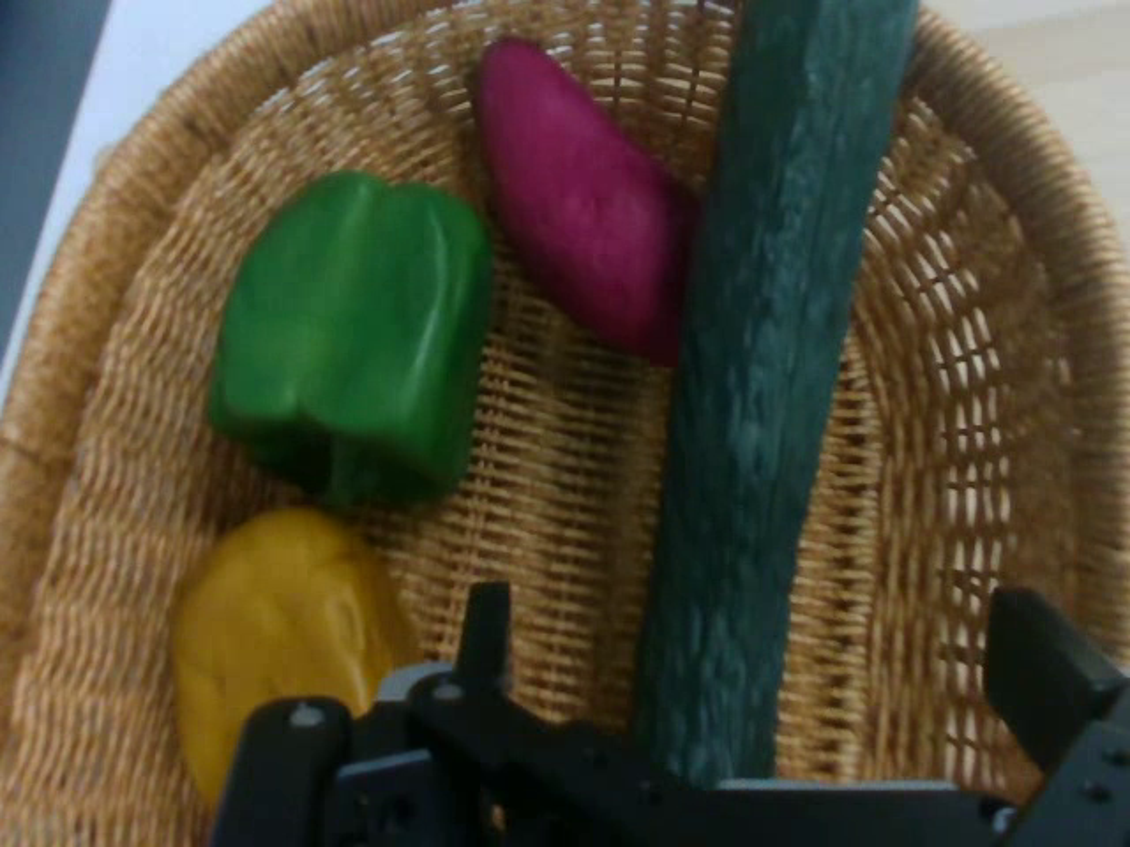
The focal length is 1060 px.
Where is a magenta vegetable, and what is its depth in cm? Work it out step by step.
Pixel: (581, 194)
Opposite edges: (522, 266), (639, 146)
Apparent size = √((639 − 522)² + (266 − 146)²) = 168 px
True size ≈ 4.7 cm
Distance = focal length × true size ÷ apparent size = 1060 × 4.7 ÷ 168 = 29.7 cm
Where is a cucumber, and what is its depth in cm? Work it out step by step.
Pixel: (779, 353)
Opposite edges: (679, 368), (832, 397)
Apparent size = √((832 − 679)² + (397 − 368)²) = 156 px
True size ≈ 3.6 cm
Distance = focal length × true size ÷ apparent size = 1060 × 3.6 ÷ 156 = 24.5 cm
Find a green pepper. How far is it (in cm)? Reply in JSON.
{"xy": [354, 337], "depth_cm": 26.4}
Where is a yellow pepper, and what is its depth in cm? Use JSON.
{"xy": [283, 636], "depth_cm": 25.7}
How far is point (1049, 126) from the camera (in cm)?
25.1
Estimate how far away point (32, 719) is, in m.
0.269
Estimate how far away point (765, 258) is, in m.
0.241
